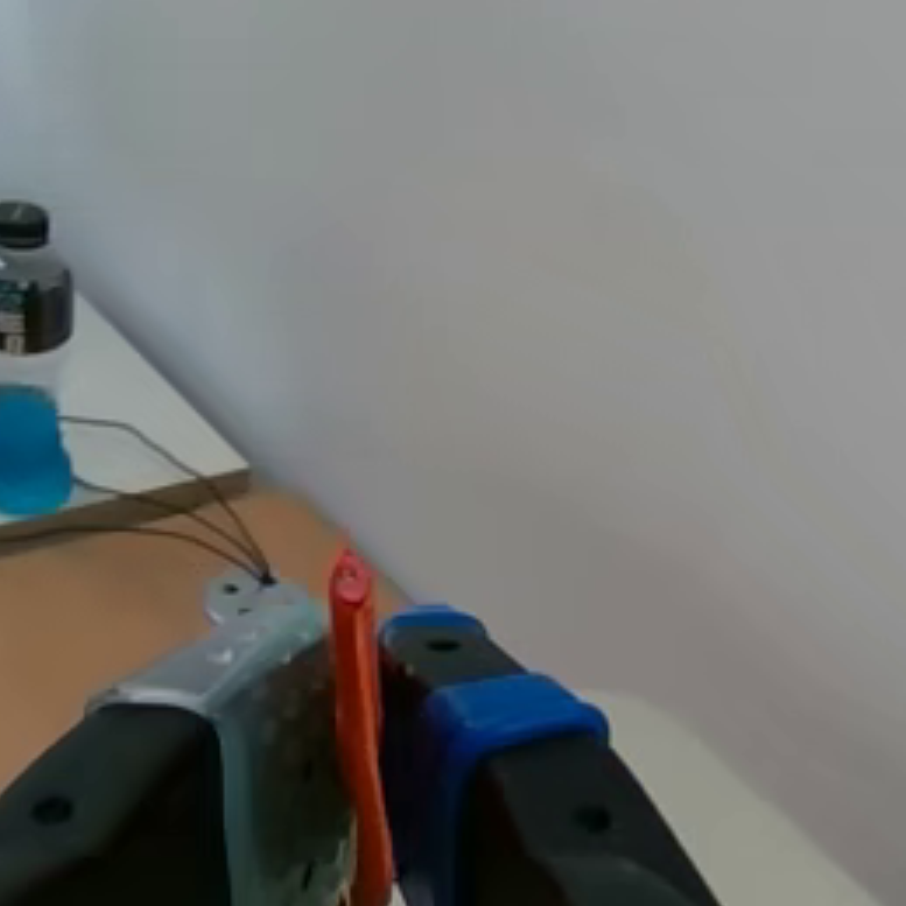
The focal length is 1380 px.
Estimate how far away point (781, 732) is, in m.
0.771
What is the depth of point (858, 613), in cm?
70.7
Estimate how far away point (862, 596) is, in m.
0.702
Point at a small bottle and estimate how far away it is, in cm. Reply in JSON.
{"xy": [22, 285], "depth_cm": 88.4}
